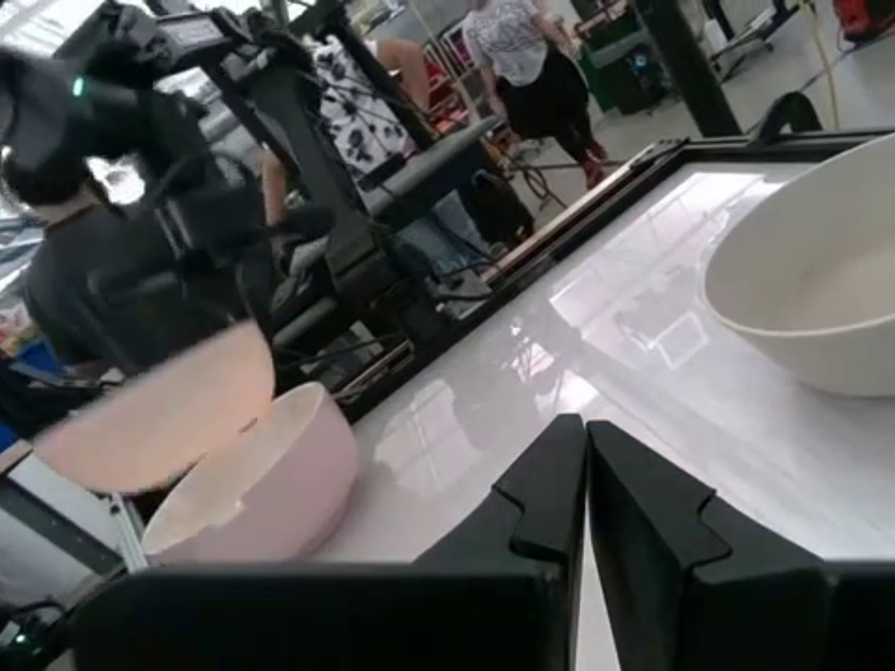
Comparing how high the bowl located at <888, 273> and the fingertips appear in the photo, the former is higher.
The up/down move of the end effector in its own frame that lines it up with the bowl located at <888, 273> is 3.6 centimetres down.
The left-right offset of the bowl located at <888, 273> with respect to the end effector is 20.8 centimetres to the right.
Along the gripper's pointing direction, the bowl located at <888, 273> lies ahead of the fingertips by 25.6 centimetres.
